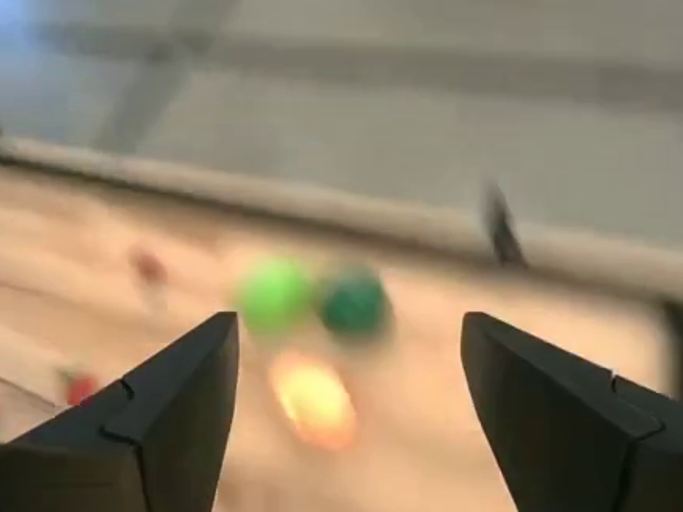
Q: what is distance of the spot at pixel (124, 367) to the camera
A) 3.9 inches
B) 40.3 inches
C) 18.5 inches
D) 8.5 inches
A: C
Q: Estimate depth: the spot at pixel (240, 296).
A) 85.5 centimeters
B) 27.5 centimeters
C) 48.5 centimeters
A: C
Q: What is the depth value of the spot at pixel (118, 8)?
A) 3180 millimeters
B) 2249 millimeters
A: B
